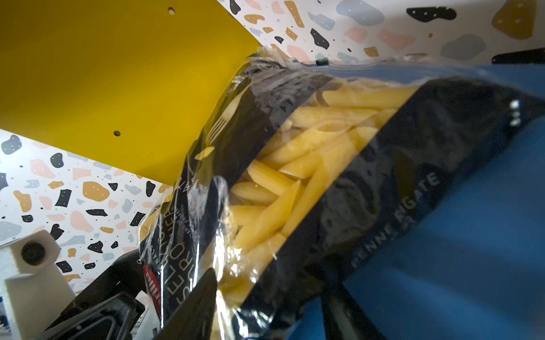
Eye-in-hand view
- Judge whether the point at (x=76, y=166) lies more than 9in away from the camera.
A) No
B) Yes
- B)
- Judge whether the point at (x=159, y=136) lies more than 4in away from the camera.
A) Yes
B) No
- A)
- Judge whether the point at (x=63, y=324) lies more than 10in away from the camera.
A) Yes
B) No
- B)
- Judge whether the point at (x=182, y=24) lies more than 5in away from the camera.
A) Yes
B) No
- A)
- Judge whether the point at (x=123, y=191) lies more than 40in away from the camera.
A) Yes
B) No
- B)
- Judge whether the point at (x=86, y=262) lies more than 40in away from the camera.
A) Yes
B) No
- B)
